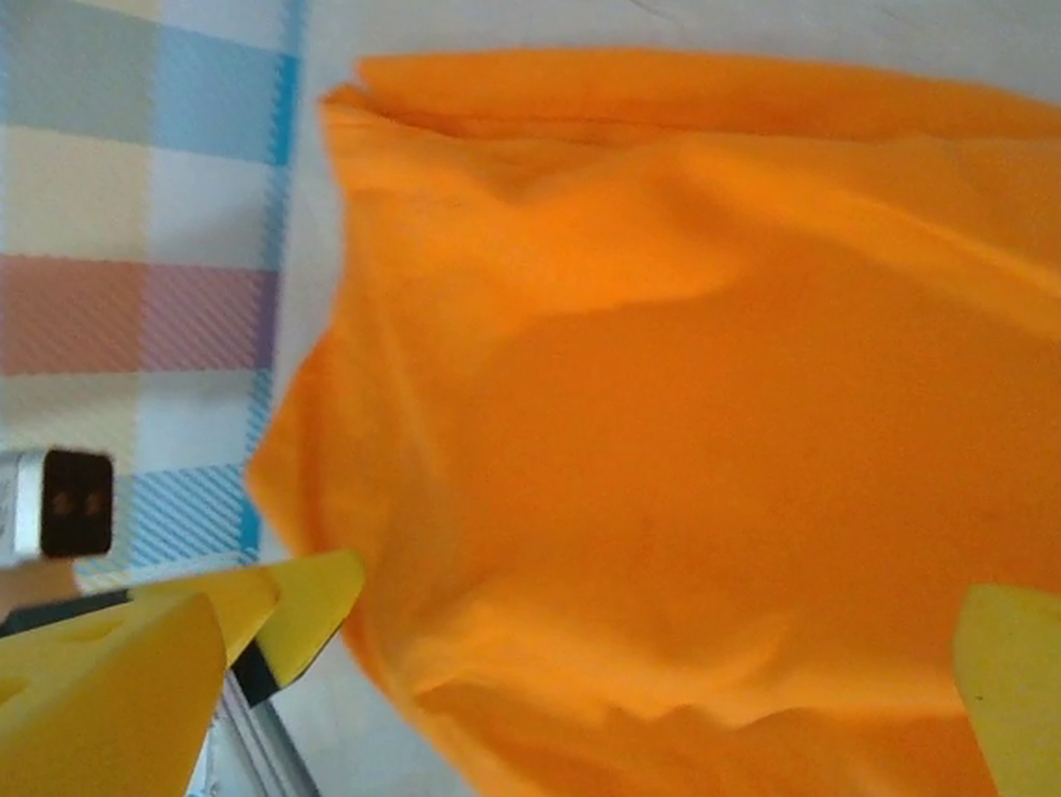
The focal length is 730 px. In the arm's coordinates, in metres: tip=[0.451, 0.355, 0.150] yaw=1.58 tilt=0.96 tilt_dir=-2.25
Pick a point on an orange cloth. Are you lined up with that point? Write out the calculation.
Orange cloth: pixel (767, 425)
Going straight down, the gripper lands at: (947, 527)
Offset right in the picture ≈ -0.046 m
Offset up in the picture ≈ 0.023 m
Picture right, in the arm's axes = (cos(yaw), sin(yaw)) = (cos(1.58), sin(1.58)) = (-0.009, 1.000)
Picture up, in the arm's axes = (-sin(yaw), cos(yaw)) = (-1.000, -0.009)
Move = offset right × picture right + offset up × picture up = -0.046 × (-0.009, 1.000) + 0.023 × (-1.000, -0.009) = (-0.023, -0.046) m
Target = tip + move = (0.451, 0.355) + (-0.023, -0.046) = (0.428, 0.309) m
Distance to move = √((-0.023)² + (-0.046)²) = 0.051 m
Lined up (within 0.02 m)? 0.051 ≥ 0.02, so no
